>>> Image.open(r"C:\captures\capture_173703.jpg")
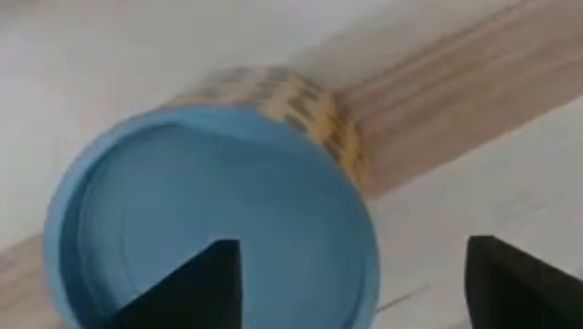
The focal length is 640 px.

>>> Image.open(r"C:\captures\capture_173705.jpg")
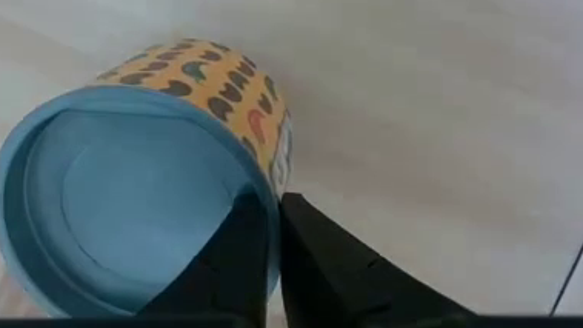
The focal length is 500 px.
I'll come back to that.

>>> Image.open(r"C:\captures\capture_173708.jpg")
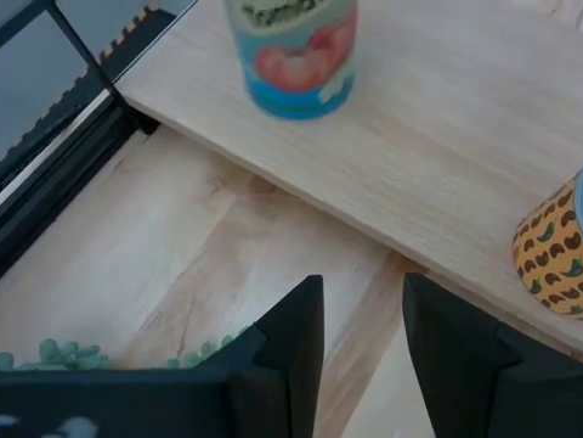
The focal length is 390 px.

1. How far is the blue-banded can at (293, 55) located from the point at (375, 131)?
67 mm.
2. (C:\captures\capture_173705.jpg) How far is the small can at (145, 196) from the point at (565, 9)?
156 mm.
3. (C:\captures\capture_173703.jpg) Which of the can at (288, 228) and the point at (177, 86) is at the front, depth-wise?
The can at (288, 228).
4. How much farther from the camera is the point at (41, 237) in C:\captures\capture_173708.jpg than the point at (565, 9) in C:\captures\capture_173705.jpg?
90 mm.
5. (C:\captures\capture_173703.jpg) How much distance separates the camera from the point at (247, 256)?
128 mm.
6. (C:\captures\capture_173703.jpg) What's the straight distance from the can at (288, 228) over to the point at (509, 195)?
74 mm.
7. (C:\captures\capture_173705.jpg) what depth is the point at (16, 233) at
103 mm.
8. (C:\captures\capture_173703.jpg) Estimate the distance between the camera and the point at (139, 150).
123 mm.
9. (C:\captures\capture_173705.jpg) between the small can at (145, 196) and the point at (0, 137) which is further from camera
The point at (0, 137).
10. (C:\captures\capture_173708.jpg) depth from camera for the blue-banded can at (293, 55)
192 mm.
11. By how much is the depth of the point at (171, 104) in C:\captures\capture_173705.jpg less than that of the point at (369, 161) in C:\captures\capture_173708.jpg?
127 mm.
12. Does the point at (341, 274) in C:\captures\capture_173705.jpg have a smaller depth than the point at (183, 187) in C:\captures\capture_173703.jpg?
Yes.
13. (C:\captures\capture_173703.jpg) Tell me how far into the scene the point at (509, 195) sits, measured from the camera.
170 mm.
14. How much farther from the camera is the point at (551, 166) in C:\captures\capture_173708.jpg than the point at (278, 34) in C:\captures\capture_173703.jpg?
46 mm.
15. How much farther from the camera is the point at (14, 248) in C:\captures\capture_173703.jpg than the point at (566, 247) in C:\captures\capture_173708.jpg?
42 mm.
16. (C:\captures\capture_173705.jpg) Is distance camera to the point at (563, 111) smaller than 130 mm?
No.
